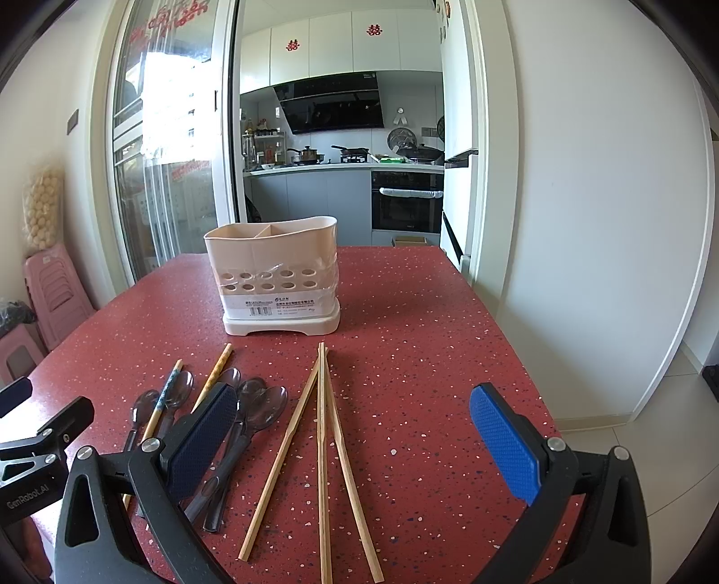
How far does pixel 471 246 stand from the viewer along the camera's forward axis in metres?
0.666

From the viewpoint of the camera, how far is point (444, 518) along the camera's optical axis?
138mm

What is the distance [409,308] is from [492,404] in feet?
1.017

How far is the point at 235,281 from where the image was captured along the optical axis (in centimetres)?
30.6

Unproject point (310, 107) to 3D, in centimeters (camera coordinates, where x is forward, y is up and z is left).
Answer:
(202.8, 182.1, 37.8)

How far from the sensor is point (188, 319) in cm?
38.2

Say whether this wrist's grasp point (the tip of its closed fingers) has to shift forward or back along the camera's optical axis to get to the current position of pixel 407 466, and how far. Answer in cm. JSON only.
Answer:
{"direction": "forward", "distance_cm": 5.2}

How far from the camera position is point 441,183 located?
5.843ft

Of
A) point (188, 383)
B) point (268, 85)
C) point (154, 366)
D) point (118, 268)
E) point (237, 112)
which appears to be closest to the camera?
point (188, 383)

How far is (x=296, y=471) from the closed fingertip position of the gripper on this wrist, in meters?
0.109

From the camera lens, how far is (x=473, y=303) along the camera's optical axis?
397 millimetres

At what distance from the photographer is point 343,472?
17.2 centimetres

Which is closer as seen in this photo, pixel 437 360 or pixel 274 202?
pixel 437 360

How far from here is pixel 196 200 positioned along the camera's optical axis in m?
0.746

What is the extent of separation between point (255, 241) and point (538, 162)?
0.530 meters

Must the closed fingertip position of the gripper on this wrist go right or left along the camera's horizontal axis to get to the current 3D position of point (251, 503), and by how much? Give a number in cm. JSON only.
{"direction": "left", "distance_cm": 7.3}

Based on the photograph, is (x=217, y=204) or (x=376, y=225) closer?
(x=217, y=204)

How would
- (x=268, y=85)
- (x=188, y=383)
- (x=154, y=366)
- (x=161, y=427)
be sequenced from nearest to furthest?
(x=161, y=427) < (x=188, y=383) < (x=154, y=366) < (x=268, y=85)

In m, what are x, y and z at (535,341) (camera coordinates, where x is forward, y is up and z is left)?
(0.573, -0.085, -0.453)

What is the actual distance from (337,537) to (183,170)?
3.175ft

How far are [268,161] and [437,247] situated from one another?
2284 millimetres

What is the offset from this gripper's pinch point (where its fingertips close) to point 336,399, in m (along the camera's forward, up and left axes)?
(0.117, -0.049, 0.015)

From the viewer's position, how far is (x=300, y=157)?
2.098 metres

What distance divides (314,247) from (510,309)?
49.1 cm

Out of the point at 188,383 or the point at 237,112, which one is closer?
the point at 188,383

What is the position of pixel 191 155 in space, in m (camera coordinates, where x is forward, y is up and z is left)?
(0.644, 0.460, 0.487)

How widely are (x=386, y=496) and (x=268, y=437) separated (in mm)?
107
